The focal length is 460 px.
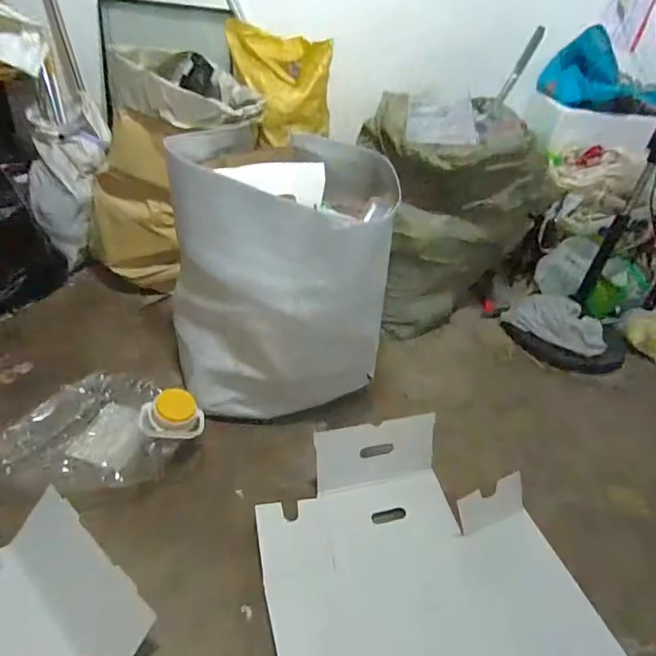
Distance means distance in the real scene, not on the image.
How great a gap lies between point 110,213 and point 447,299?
3.612ft

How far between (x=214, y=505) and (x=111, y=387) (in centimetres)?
43.6

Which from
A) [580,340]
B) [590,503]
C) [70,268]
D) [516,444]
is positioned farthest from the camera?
[70,268]

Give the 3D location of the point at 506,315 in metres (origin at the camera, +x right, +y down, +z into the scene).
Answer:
(0.617, -0.043, 1.578)

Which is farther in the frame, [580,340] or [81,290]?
[81,290]

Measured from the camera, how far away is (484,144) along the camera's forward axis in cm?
123.6

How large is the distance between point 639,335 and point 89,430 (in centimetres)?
171.4

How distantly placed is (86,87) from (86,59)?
9.7 centimetres

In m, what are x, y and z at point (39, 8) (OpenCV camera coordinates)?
(-0.990, -1.096, 1.567)

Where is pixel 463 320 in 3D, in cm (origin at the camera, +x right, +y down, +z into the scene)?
(47.0, -2.5, 158.2)

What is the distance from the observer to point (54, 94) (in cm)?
161.7

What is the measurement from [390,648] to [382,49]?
2558mm

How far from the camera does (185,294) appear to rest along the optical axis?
1.117 meters

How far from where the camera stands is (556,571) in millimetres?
843

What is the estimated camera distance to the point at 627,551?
3.225 ft

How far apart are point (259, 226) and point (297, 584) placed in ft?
2.169

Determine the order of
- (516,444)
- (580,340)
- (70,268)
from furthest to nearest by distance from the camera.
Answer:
(70,268), (580,340), (516,444)

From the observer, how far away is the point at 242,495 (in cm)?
99.9

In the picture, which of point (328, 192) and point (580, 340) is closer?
point (328, 192)

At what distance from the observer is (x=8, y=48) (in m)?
1.399

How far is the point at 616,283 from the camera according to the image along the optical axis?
157.0cm

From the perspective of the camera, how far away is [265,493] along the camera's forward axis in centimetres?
101.3

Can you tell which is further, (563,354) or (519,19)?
(519,19)
